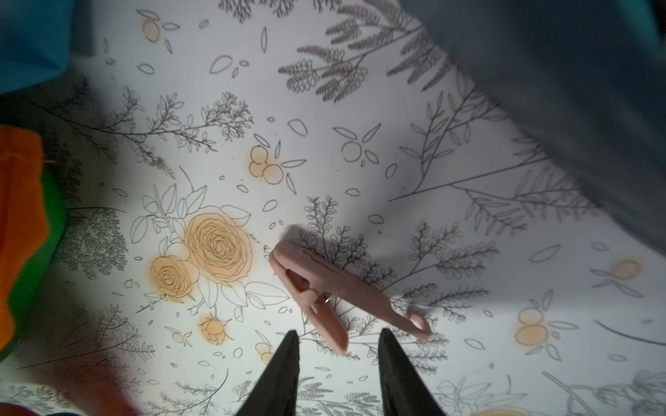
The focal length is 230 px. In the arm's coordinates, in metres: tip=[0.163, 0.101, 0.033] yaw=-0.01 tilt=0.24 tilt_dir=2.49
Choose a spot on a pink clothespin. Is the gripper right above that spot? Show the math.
Pink clothespin: pixel (324, 284)
Where the gripper would land: (347, 301)
Offset right in the image ≈ -0.008 m
Offset up in the image ≈ 0.016 m
Image right, in the arm's axes = (cos(yaw), sin(yaw)) = (cos(-0.01), sin(-0.01)) = (1.000, -0.010)
Image up, in the arm's axes = (-sin(yaw), cos(yaw)) = (0.010, 1.000)
Move = offset right · image right + offset up · image up = -0.008 · (1.000, -0.010) + 0.016 · (0.010, 1.000) = (-0.008, 0.016) m
New position = tip + move = (0.163, 0.101) + (-0.008, 0.016) = (0.155, 0.117) m
Distance to move = √((-0.008)² + 0.016²) = 0.018 m
Lined up (within 0.02 m)? 0.018 < 0.02, so yes
